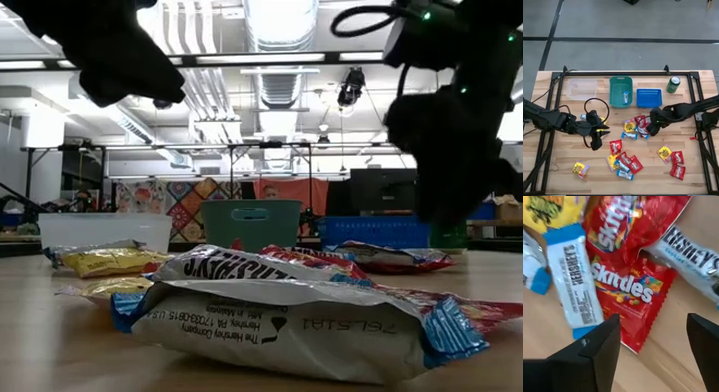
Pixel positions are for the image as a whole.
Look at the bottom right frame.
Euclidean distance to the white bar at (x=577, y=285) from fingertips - 7.2 centimeters
